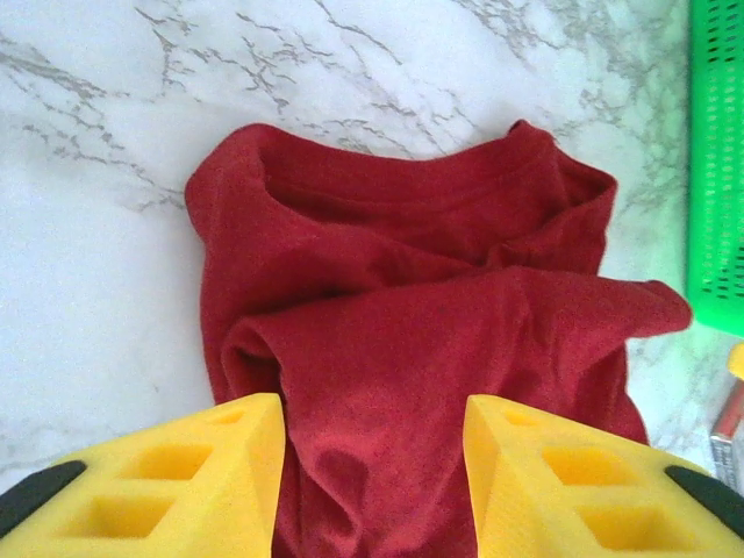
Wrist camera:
Panning which way, right or left, would be sensible if you want the green basket near <716, 69> centred in the shot?
A) right B) left
Answer:
A)
Measuring x from the photo's centre, increasing to the left, is the green basket near <716, 69>'s horizontal error negative or positive?
A) positive B) negative
Answer:
B)
